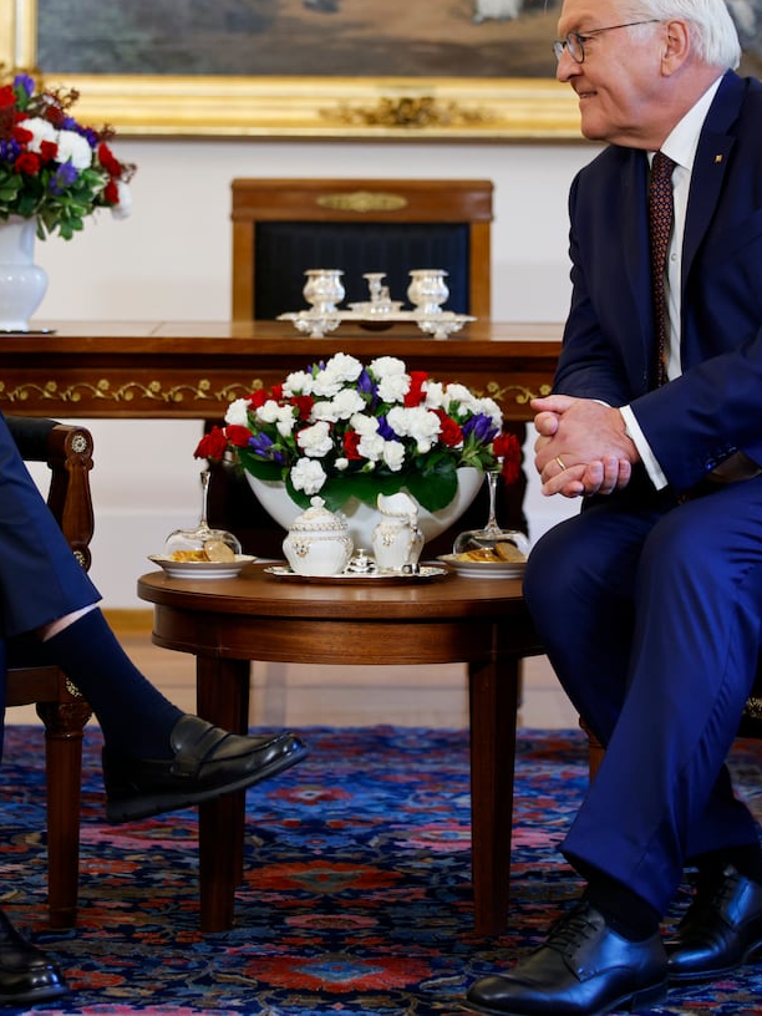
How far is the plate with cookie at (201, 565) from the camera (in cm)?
290.0
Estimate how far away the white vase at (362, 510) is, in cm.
297.5
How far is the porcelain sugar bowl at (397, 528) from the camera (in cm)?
288.3
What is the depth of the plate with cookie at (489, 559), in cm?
295.5
